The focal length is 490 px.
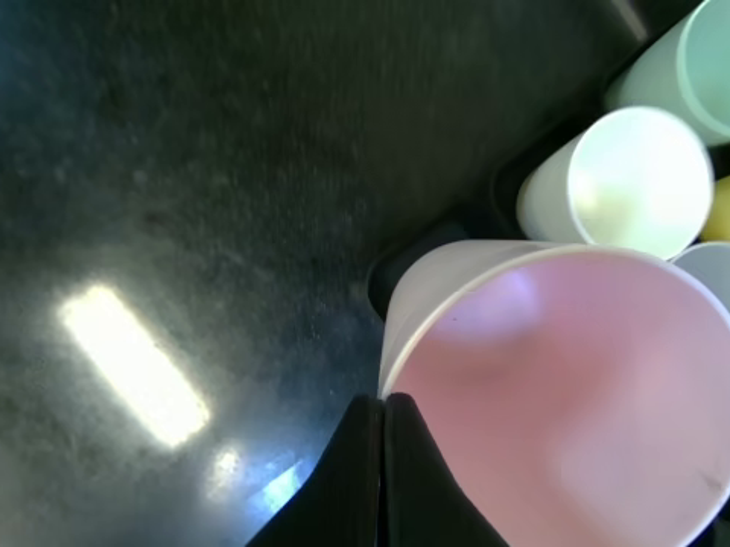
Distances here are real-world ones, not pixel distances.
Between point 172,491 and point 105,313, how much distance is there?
4.34 inches

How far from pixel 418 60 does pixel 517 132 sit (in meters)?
0.078

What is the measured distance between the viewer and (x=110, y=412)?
27.8 centimetres

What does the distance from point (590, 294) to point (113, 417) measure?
0.261 metres

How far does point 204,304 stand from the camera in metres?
0.288

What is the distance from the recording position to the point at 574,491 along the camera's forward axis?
0.436 feet

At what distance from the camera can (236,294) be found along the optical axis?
29.2 cm

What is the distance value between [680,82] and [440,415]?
197 millimetres

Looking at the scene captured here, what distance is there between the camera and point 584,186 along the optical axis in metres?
0.253

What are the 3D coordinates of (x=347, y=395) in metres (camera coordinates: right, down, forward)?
(-0.011, 0.074, 0.299)

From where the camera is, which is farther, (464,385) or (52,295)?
(52,295)

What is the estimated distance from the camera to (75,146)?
0.280 meters

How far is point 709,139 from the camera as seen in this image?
24.6 cm

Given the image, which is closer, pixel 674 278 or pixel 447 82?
pixel 674 278

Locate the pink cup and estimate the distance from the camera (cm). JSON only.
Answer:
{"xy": [572, 397], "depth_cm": 15.0}

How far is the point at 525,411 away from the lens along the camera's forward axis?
0.520 feet

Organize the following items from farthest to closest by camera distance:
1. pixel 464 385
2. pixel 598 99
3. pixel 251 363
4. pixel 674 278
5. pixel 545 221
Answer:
pixel 598 99, pixel 251 363, pixel 545 221, pixel 464 385, pixel 674 278

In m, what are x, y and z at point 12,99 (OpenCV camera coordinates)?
(-0.201, -0.099, 0.275)
